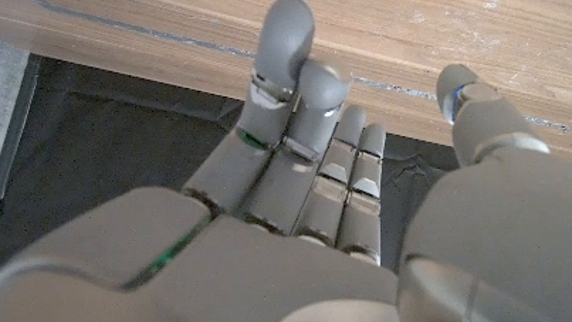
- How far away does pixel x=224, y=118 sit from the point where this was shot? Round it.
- 65cm.
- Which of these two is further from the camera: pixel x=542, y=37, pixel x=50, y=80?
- Pixel x=50, y=80.
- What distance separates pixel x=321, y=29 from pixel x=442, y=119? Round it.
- 28cm.
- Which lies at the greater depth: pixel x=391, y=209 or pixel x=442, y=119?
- Pixel x=391, y=209.
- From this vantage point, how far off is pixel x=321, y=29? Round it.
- 29cm.
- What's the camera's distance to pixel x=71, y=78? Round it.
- 68cm.
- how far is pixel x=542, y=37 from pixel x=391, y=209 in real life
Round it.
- 45cm.
